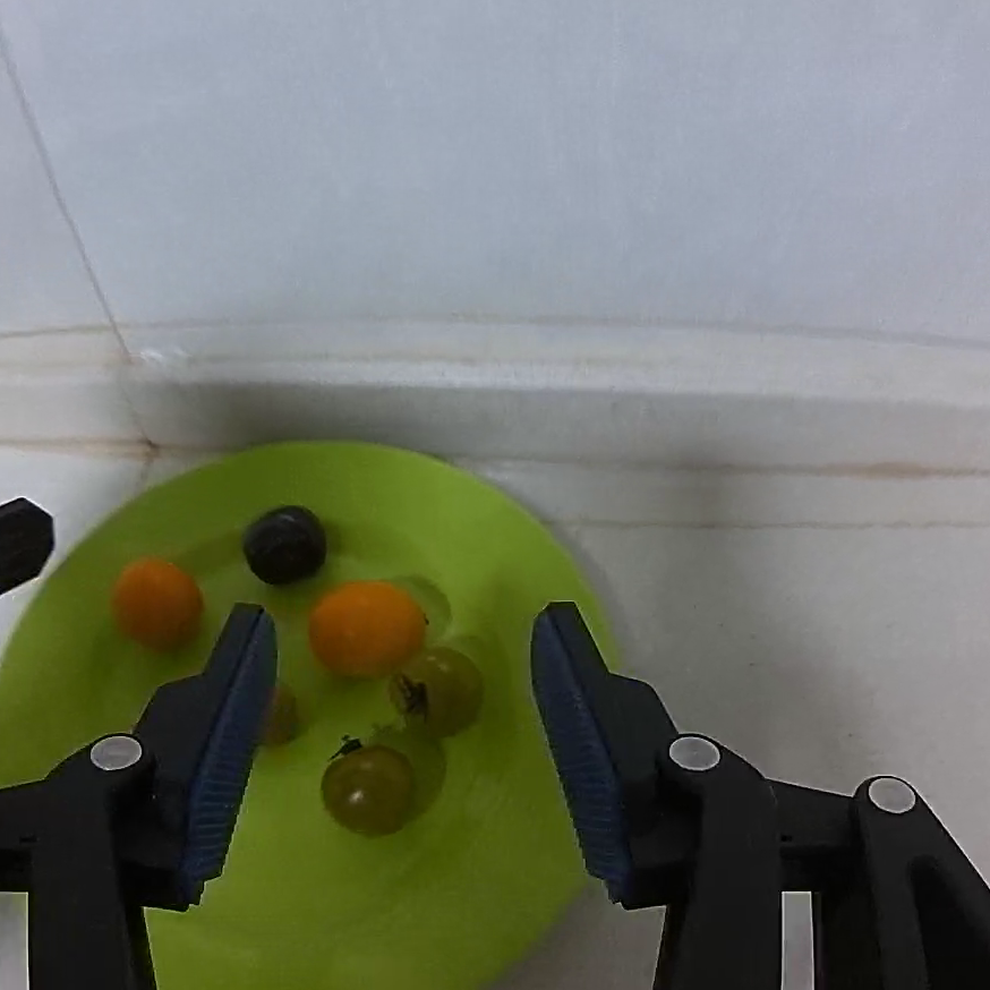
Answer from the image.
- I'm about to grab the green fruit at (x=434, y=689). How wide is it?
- Maybe 26 mm.
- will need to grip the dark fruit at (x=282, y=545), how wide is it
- About 30 mm, judging by the image.
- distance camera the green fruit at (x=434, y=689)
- 192 mm, roughly.
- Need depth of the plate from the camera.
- Approximately 160 mm.
